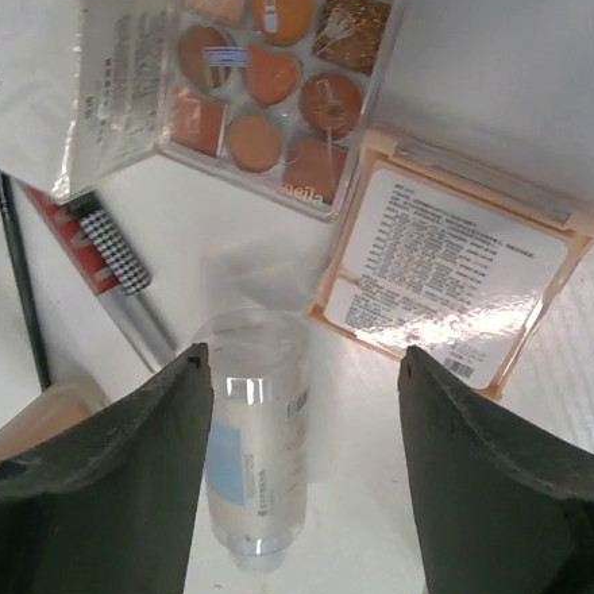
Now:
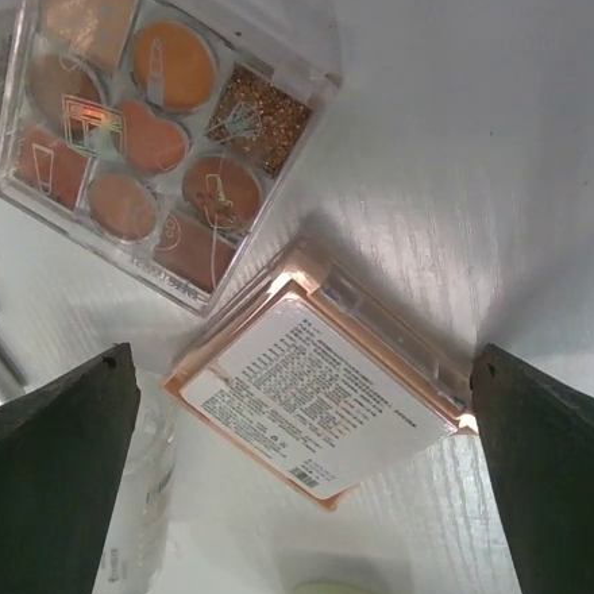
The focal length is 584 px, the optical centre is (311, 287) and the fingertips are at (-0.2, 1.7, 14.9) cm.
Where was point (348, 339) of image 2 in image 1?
[438, 187]
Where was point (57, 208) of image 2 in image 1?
[204, 158]
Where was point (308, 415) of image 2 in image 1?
[434, 288]
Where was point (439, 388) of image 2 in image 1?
[539, 204]
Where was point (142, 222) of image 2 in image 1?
[270, 153]
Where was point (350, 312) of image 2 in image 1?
[432, 162]
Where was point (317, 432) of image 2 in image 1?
[450, 305]
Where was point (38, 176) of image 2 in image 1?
[188, 134]
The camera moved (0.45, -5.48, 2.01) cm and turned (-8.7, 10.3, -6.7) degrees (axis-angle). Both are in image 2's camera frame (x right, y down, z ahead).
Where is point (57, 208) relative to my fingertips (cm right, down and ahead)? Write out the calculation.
In image 1: (204, 158)
Lens distortion: small
Corrected for the turn = (204, 158) rotated by (8.7, -10.3, 6.7) degrees = (105, 32)
Shift in y = 32 - 208 = -176 px
Pixels from centre = 32 - 287 = -255 px
Depth = (focal length × move down - pixels from centre × move ahead) / shift = (584 × (-5.48) - (-255) × 2.01) / (-176) = (-3200.32 - (-512.55)) / (-176) = -2687.77 / (-176) = 15.3 cm
Right of the camera = (x - centre x) × depth / focal length = (57 - 311) × 15.3 / 584 = -6.7 cm
Down from the camera = (y - centre y) × depth / focal length = (208 - 287) × 15.3 / 584 = -2.1 cm
From the fingertips = (right, down, depth) - fingertips = (-6.7, -2.1, 15.3) - (-0.2, 1.7, 14.9) = (-6.5, -3.8, 0.4) cm
Between the fingers? no
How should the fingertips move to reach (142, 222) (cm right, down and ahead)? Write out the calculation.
In image 1: (270, 153)
Lens distortion: small
Corrected for the turn = (270, 153) rotated by (8.7, -10.3, 6.7) degrees = (180, 40)
Shift in y = 40 - 222 = -182 px
Pixels from centre = 40 - 287 = -247 px
Depth = (focal length × move down - pixels from centre × move ahead) / shift = (584 × (-5.48) - (-247) × 2.01) / (-182) = (-3200.32 - (-496.47)) / (-182) = -2703.85 / (-182) = 14.9 cm
Right of the camera = (x - centre x) × depth / focal length = (142 - 311) × 14.9 / 584 = -4.3 cm
Down from the camera = (y - centre y) × depth / focal length = (222 - 287) × 14.9 / 584 = -1.7 cm
From the fingertips = (right, down, depth) - fingertips = (-4.3, -1.7, 14.9) - (-0.2, 1.7, 14.9) = (-4.1, -3.4, 0.0) cm
Between the fingers? no
